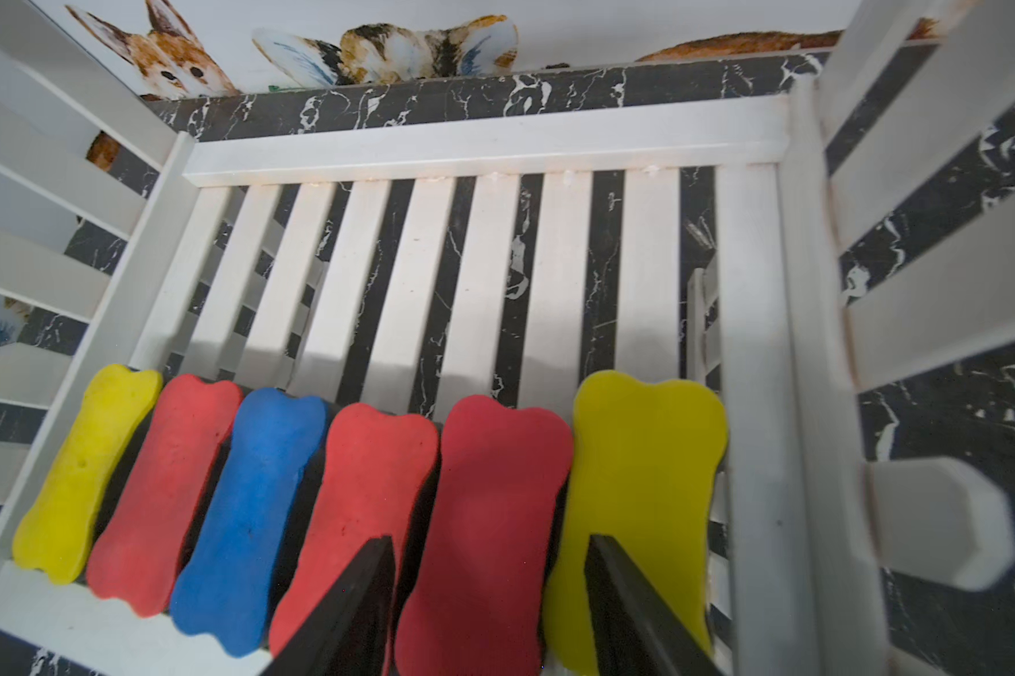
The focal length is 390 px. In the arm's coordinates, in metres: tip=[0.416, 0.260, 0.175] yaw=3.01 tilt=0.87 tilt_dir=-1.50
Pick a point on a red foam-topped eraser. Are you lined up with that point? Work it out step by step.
Red foam-topped eraser: at (493, 464)
Going straight down, the gripper lands at: (495, 555)
Error right in the image ≈ -0.001 m
Error up in the image ≈ 0.020 m
Image right, in the arm's axes = (cos(yaw), sin(yaw)) = (cos(3.01), sin(3.01)) = (-0.991, 0.131)
Image up, in the arm's axes = (-sin(yaw), cos(yaw)) = (-0.131, -0.991)
Move = error right × image right + error up × image up = -0.001 × (-0.991, 0.131) + 0.020 × (-0.131, -0.991) = (-0.002, -0.020) m
Goal = tip + move = (0.416, 0.260) + (-0.002, -0.020) = (0.414, 0.240) m
Distance to move = √((-0.002)² + (-0.020)²) = 0.02010 m
Lined up (within 0.02 m)? 0.02010 ≥ 0.02, so no
